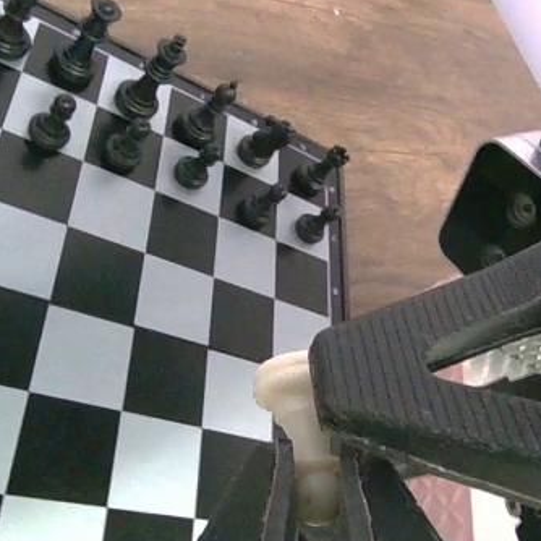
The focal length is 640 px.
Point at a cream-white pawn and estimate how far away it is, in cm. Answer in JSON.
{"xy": [284, 392], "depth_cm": 9.4}
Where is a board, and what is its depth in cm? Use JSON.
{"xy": [33, 332], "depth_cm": 21.1}
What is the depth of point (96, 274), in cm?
23.6
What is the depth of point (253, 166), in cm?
31.4
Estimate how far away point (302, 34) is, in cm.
43.1
